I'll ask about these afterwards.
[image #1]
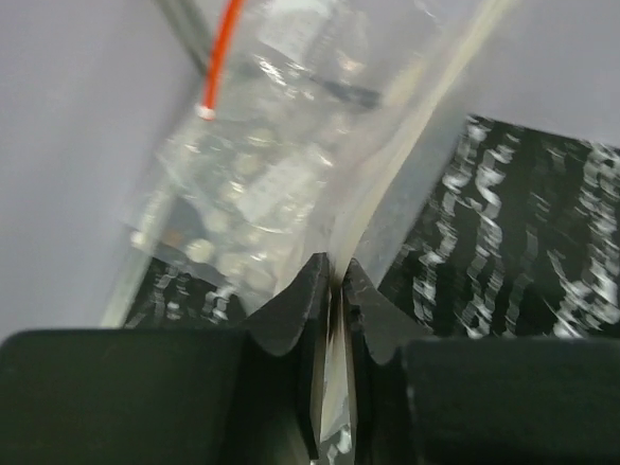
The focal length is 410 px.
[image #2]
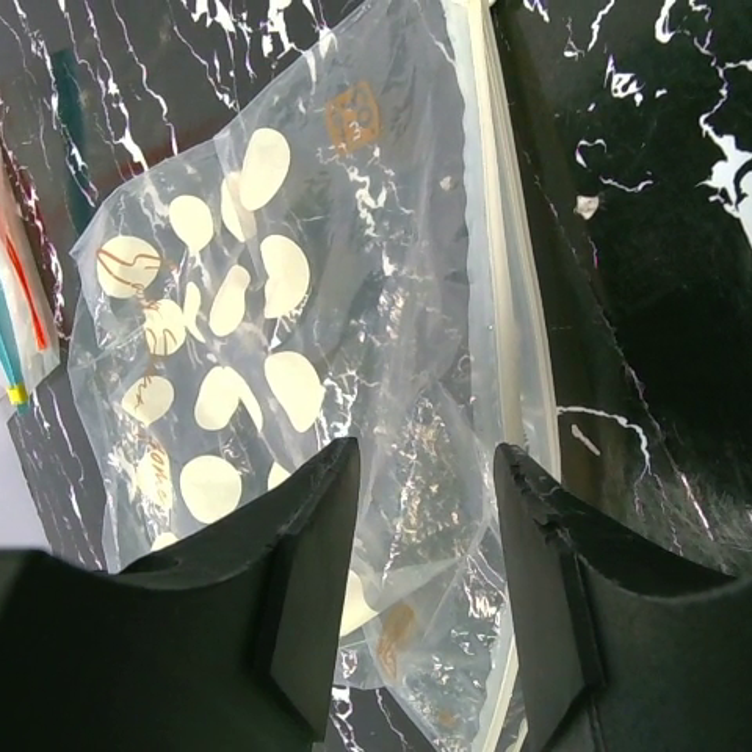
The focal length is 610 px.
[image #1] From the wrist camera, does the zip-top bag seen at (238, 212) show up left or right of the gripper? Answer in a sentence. To grasp the zip-top bag seen at (238, 212), the jaws have to slide left.
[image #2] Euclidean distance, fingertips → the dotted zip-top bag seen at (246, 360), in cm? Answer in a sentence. From the fingertips, the distance to the dotted zip-top bag seen at (246, 360) comes to 13.1 centimeters.
